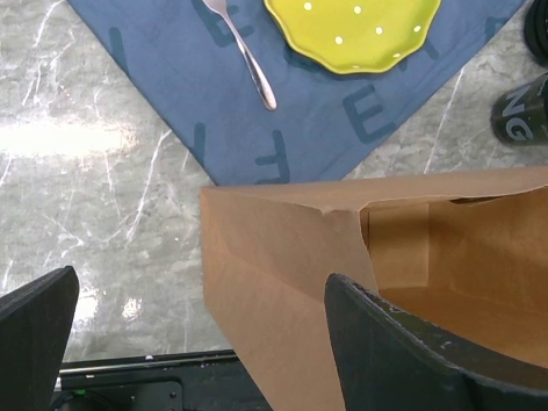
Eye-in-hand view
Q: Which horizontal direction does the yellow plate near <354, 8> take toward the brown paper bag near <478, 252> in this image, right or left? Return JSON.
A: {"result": "right"}
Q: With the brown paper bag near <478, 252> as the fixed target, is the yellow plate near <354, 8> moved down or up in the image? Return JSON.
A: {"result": "down"}
